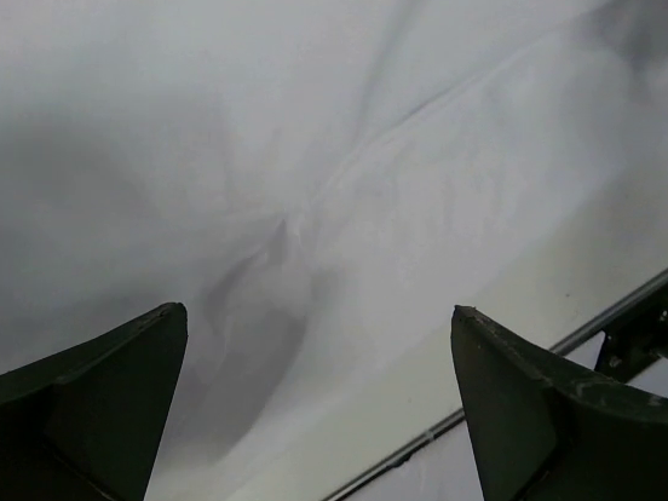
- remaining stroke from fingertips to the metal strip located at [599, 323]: 13.6 centimeters
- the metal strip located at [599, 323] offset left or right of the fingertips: right 23.3 centimeters
